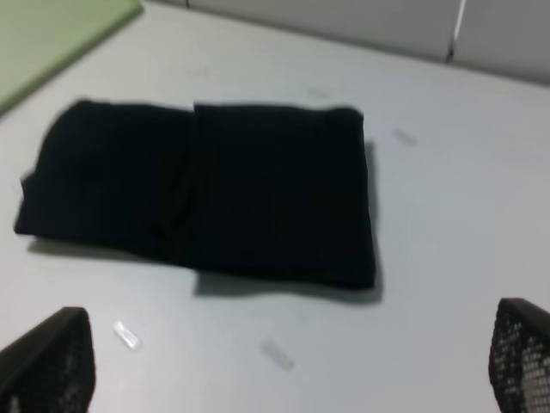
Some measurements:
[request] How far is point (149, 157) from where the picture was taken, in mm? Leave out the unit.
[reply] 523
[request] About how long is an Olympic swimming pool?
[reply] 50 metres
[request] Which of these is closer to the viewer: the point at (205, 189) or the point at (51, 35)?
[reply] point at (205, 189)
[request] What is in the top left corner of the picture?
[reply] A flat, pale green object
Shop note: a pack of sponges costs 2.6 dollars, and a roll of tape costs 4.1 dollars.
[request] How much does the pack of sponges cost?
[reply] The pack of sponges costs 2.6 dollars.
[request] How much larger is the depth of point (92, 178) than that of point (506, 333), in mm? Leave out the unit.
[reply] 386
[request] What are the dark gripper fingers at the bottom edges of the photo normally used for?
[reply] They are used for grasping and holding objects.
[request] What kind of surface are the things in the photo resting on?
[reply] They are resting on a smooth, white surface.
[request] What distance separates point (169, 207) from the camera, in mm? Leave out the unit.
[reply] 494
